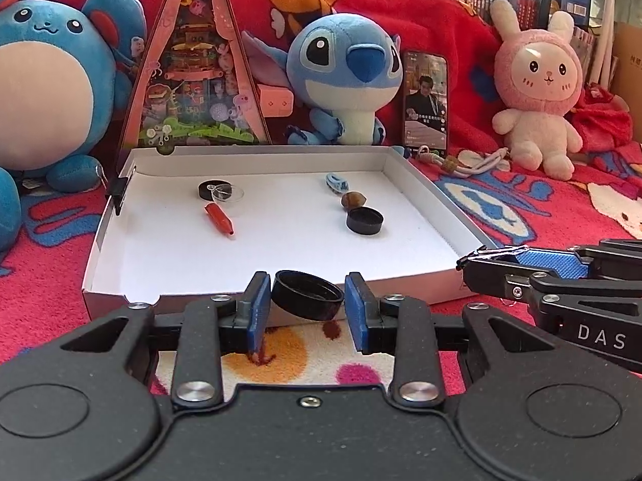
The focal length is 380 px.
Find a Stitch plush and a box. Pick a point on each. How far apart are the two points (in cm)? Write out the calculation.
Stitch plush: at (341, 67), depth ≈ 40.2 cm
Box: at (160, 253), depth ≈ 27.5 cm
Offset in the image plane ≈ 23.7 cm
Depth offset = 40.2 - 27.5 = 12.7 cm
Total distance = √(offset in the image plane² + depth offset²) = √(23.7² + 12.7²) = 26.9 cm
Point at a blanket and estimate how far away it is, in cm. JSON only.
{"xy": [41, 305], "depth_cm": 20.3}
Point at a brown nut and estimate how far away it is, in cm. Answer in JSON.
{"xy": [353, 200], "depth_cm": 36.6}
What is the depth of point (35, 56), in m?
0.26
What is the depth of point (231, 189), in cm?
37.4
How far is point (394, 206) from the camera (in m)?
0.39
